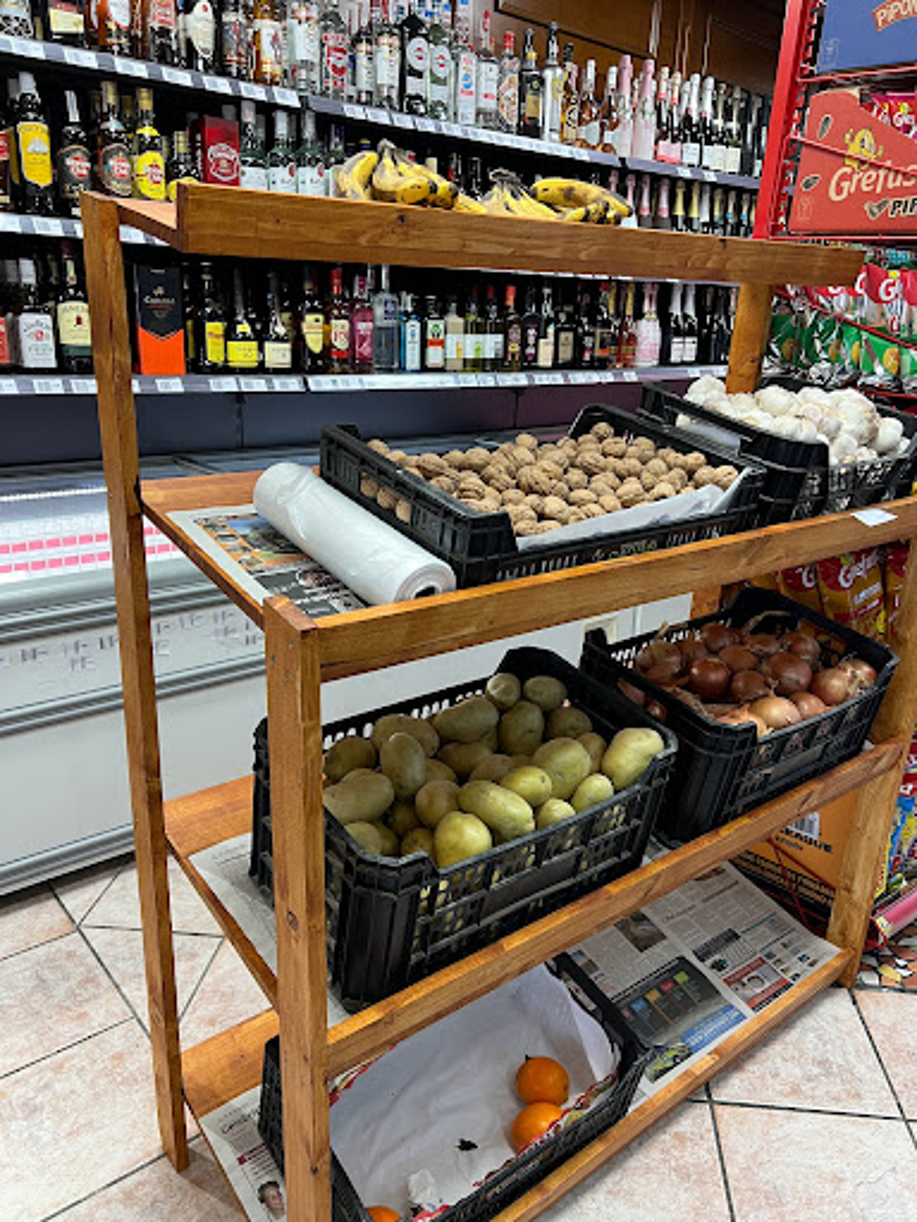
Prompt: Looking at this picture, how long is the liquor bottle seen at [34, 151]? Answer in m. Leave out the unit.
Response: 0.29

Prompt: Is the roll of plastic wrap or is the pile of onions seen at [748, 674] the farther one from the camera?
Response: pile of onions

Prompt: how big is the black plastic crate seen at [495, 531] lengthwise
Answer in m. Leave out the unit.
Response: 0.49

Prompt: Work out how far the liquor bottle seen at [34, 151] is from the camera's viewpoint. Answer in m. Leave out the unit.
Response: 2.59

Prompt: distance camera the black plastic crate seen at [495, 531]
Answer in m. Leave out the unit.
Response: 1.44

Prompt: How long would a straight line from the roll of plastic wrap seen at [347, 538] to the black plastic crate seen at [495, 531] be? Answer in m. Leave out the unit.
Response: 0.17

